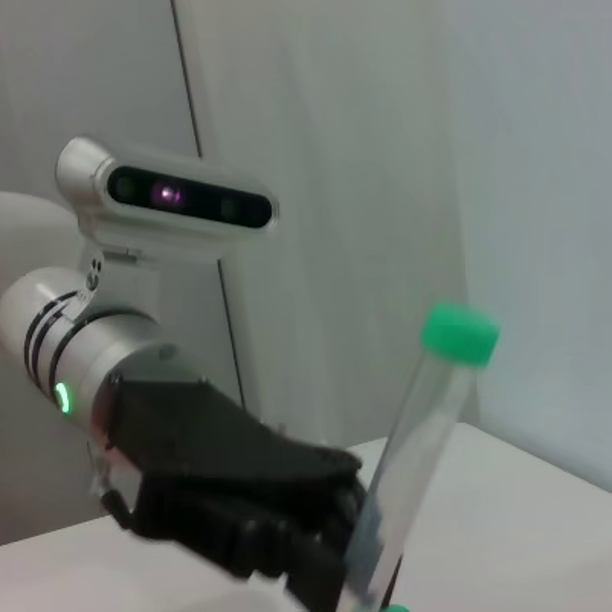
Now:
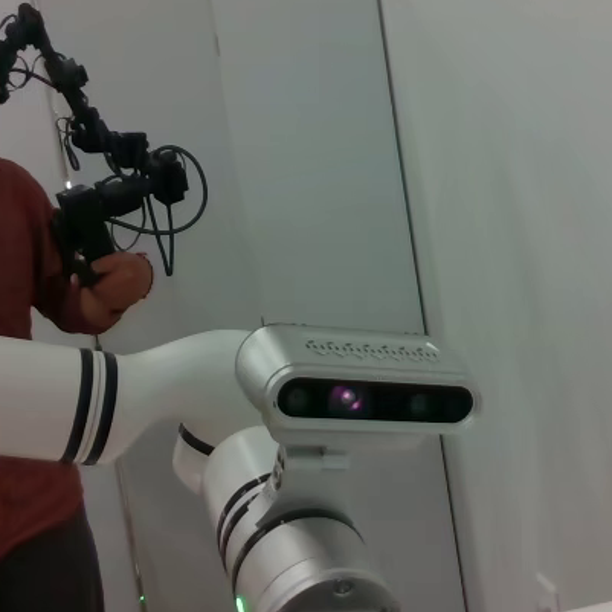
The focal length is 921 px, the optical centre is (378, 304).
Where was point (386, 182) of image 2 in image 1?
[164, 65]
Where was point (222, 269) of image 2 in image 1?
out of view
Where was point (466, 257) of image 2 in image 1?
[248, 143]
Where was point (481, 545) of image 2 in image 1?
[269, 422]
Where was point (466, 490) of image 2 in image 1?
[254, 372]
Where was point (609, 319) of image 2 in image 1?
[384, 200]
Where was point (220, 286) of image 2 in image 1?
out of view
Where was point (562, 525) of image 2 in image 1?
[343, 395]
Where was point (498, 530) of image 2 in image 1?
[285, 406]
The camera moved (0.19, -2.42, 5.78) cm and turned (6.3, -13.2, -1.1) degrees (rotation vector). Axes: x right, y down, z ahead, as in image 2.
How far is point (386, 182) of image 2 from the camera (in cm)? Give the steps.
In image 1: (164, 65)
Lens distortion: small
Without the rotation = (164, 65) rotated by (-6.3, 13.2, 1.1) degrees = (386, 174)
Shift in y = 174 − 182 = -8 px, too small to triangulate
Depth by eye ≈ 212.5 cm
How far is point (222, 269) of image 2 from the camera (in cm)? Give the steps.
In image 1: out of view, so can't triangulate
Depth by eye ≈ 204.0 cm
